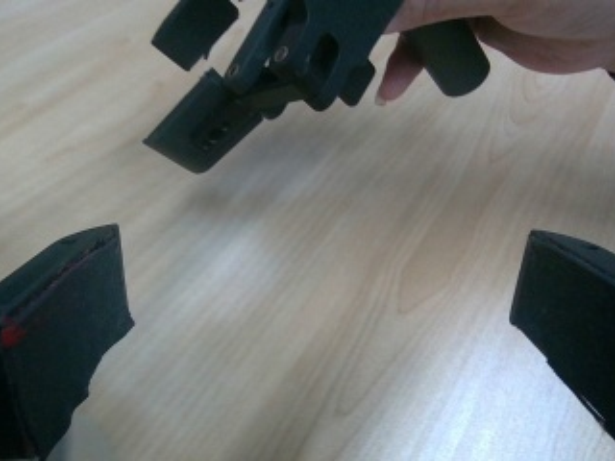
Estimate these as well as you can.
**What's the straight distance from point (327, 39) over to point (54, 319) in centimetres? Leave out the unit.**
11.1

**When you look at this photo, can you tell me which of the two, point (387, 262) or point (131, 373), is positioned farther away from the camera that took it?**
point (387, 262)

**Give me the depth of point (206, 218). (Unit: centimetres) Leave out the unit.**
23.3

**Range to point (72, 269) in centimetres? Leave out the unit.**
7.0

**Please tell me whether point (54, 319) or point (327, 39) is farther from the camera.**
point (327, 39)

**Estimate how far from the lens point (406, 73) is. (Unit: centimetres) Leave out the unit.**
21.7

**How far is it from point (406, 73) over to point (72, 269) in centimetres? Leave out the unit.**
19.4

